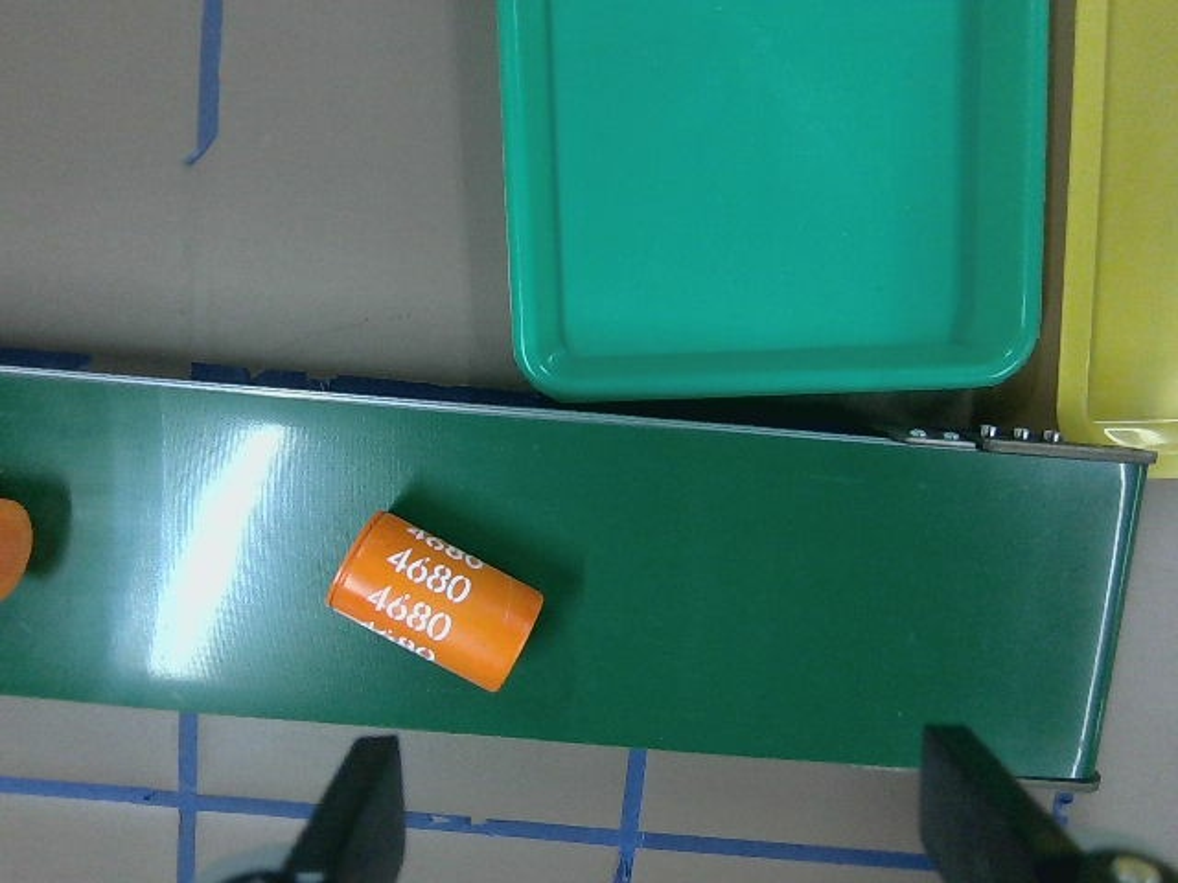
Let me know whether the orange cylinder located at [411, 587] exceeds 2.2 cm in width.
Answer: yep
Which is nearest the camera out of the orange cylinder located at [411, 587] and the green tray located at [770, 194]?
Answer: the orange cylinder
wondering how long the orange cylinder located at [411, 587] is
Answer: around 8.2 cm
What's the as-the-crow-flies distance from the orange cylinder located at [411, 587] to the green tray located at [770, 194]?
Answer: around 25.3 cm
